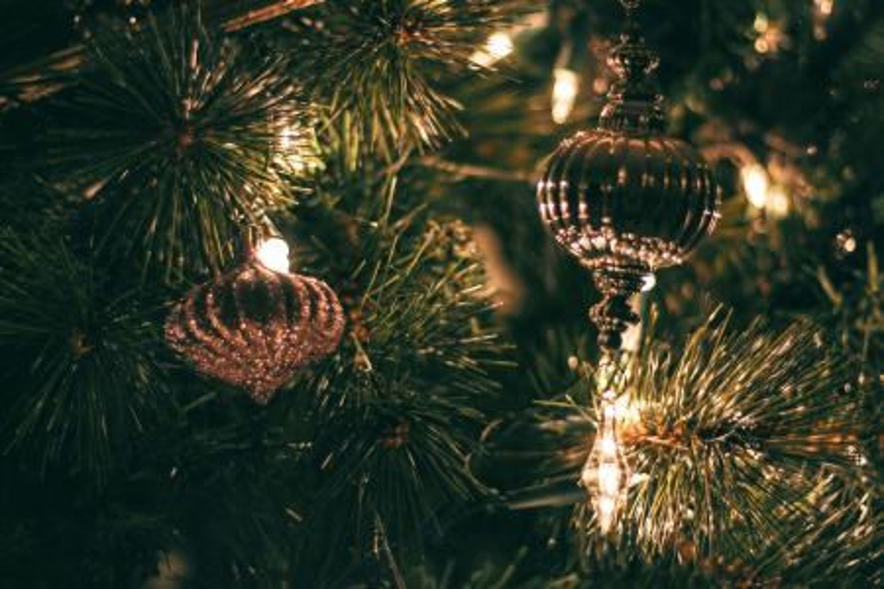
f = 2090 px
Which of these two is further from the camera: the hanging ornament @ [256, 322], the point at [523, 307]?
the point at [523, 307]
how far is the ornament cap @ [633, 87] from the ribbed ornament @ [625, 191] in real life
0.05 m
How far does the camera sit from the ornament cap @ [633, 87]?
0.87 m
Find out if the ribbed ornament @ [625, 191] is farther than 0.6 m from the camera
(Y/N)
Y
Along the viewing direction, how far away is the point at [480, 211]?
1.18 m
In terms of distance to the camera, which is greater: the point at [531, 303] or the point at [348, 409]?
the point at [531, 303]
